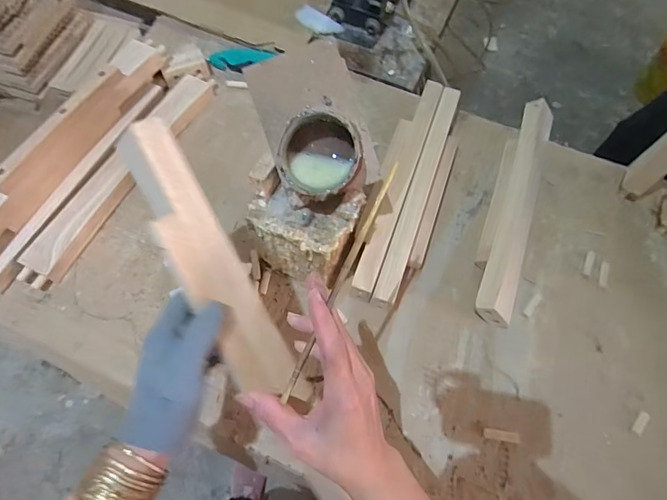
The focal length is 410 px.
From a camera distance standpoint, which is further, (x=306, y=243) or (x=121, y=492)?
(x=306, y=243)

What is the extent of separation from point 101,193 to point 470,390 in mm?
566

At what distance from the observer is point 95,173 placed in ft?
1.944

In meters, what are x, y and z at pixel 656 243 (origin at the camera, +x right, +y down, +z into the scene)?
(0.489, -0.010, 0.624)

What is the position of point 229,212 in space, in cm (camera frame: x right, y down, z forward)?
(-15.5, -5.6, 61.3)

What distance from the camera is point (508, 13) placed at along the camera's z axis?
2197 millimetres

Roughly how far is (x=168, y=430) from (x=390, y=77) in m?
0.670

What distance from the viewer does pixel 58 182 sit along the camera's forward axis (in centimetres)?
58.2

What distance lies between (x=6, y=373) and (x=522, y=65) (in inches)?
99.20

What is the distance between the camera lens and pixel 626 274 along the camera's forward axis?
1.917 feet

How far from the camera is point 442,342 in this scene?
54.4 centimetres

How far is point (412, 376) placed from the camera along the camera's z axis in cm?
52.1

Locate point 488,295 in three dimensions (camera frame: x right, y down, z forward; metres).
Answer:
(0.198, 0.058, 0.527)

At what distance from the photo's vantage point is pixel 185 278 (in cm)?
32.7

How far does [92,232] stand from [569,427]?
0.680m

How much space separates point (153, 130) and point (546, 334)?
52.5 centimetres

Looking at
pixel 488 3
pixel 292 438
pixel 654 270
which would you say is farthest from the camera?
pixel 488 3

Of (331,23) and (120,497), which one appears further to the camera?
(331,23)

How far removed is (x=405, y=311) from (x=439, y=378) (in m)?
0.095

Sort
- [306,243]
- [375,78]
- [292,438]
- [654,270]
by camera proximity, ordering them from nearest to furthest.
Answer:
1. [292,438]
2. [306,243]
3. [654,270]
4. [375,78]

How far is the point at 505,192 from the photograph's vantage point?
0.615 m

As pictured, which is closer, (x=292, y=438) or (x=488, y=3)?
(x=292, y=438)

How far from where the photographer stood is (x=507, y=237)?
0.575 metres
